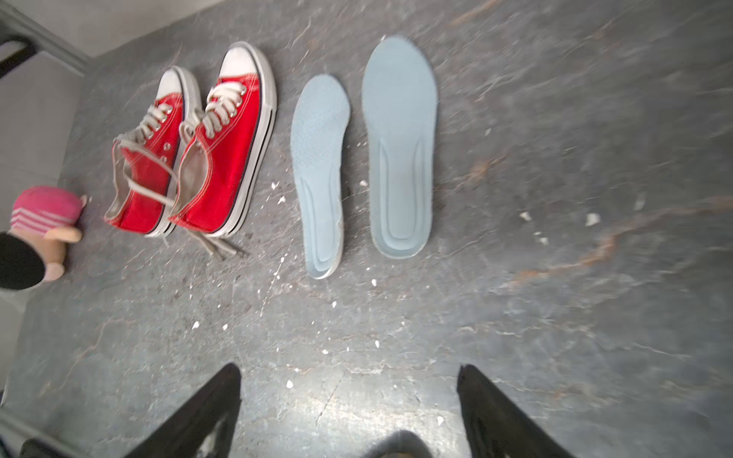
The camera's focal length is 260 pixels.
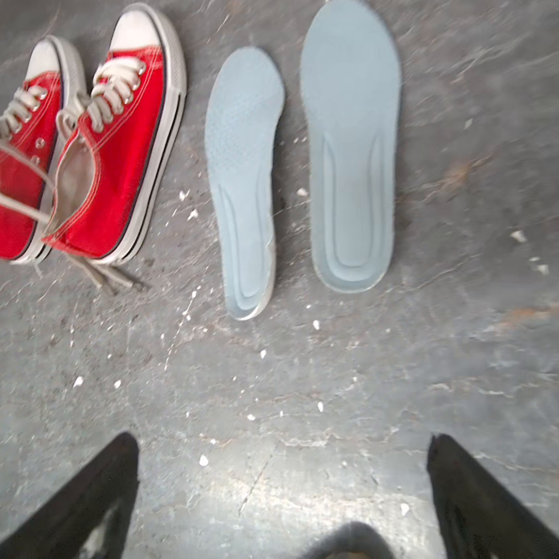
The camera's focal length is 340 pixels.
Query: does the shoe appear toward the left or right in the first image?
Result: Left
